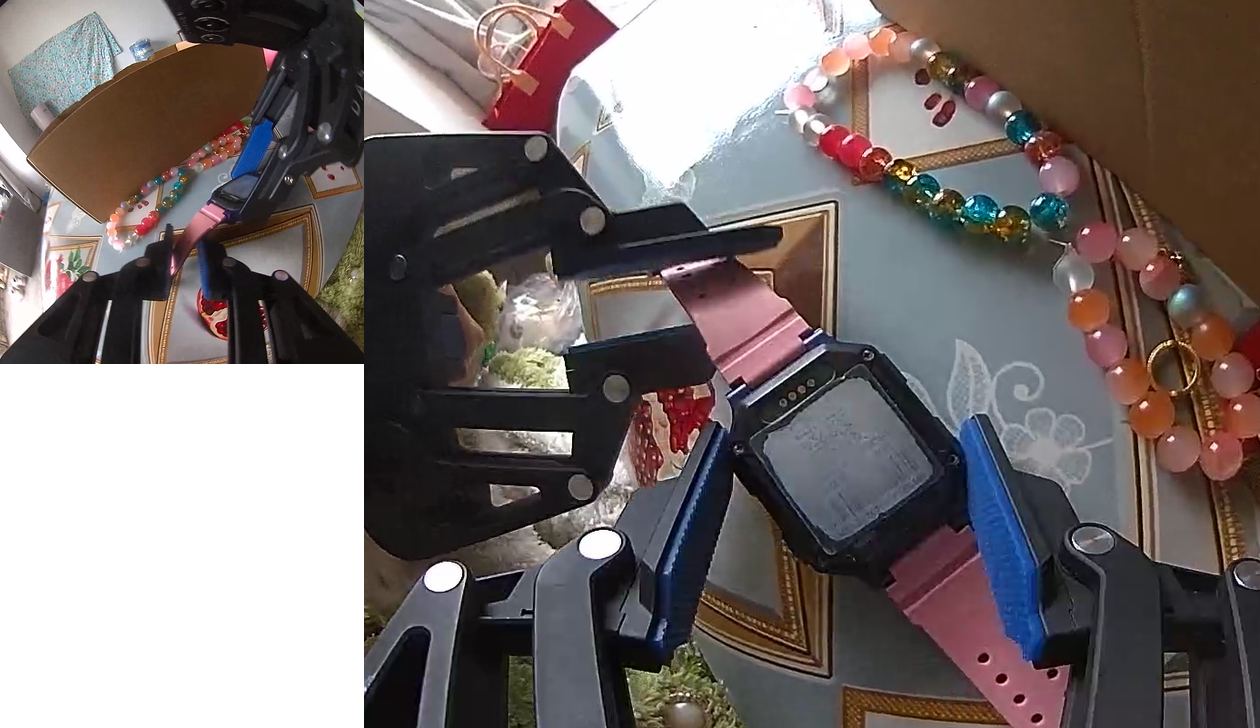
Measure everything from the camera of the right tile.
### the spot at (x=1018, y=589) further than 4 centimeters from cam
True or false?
true

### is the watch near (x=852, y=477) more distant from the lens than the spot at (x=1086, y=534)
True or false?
true

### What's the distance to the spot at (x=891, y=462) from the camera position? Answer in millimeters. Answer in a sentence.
The spot at (x=891, y=462) is at a depth of 121 millimeters.

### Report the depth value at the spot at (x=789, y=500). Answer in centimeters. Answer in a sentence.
The spot at (x=789, y=500) has a depth from the camera of 11.7 centimeters.

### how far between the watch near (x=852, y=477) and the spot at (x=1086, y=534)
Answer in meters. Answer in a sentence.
distance from the watch near (x=852, y=477) to the spot at (x=1086, y=534) is roughly 0.054 meters

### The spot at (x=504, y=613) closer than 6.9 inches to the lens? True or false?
true

